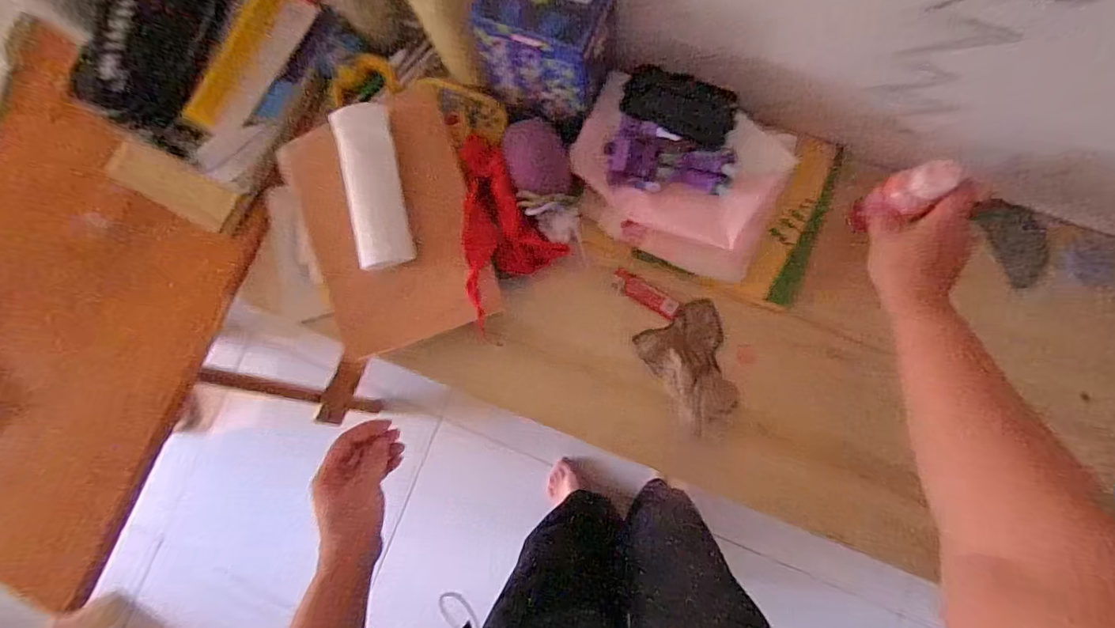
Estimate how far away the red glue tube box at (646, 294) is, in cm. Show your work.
Edge pixels: (614, 274), (676, 312)
True span ≈ 8.2 cm
Apparent span = √((676 − 614)² + (312 − 274)²) = 73 px
Focal length ≈ 470 px
Depth = focal length × true span ÷ apparent span = 470 × 8.2 ÷ 73 = 52.8 cm
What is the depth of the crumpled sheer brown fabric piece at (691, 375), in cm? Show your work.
Edge pixels: (653, 328), (719, 428)
True span ≈ 13.0 cm
Apparent span = √((719 − 653)² + (428 − 328)²) = 120 px
Depth = focal length × true span ÷ apparent span = 470 × 13.0 ÷ 120 = 50.9 cm
